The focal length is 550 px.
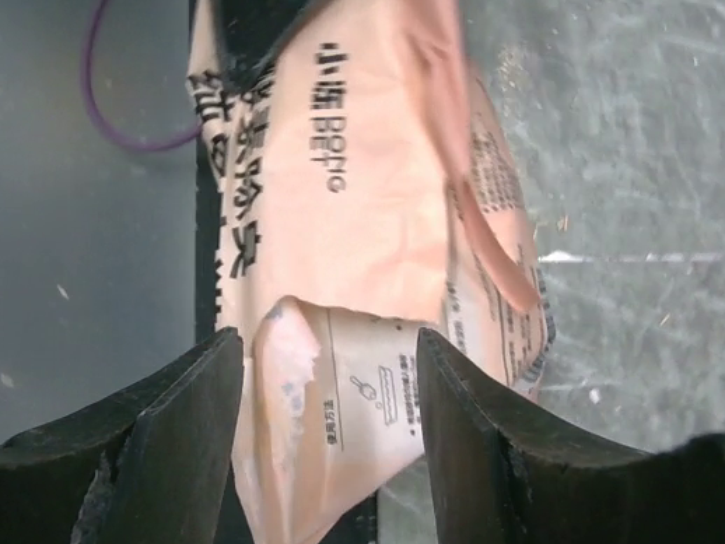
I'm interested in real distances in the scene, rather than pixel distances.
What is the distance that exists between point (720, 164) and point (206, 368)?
0.36 metres

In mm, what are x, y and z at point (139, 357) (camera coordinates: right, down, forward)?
(-147, 56, 357)

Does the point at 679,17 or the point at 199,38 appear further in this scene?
the point at 679,17

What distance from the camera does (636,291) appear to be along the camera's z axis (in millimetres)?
344

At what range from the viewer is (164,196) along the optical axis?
0.36 m

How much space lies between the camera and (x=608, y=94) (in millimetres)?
354

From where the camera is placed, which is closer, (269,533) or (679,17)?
(269,533)

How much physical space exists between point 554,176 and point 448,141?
0.15 m

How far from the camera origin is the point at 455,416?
94 mm

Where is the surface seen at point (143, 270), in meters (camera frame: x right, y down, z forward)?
(-0.146, -0.001, 0.362)

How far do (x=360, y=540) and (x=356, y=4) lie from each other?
0.30 m

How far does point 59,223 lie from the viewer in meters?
0.37

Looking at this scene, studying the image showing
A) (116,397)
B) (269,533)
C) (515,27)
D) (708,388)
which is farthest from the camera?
(515,27)

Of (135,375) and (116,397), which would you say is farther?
(135,375)

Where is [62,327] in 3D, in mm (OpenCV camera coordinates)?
(-202, 38, 362)

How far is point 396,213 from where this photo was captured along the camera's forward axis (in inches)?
8.78

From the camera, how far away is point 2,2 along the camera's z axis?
0.38 m

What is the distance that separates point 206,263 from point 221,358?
246mm

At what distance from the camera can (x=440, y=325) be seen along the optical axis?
0.22m

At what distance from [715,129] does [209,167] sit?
1.065ft

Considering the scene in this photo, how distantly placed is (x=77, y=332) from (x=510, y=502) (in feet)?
1.19

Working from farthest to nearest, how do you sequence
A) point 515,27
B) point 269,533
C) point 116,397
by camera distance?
point 515,27
point 269,533
point 116,397

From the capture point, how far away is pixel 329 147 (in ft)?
0.74
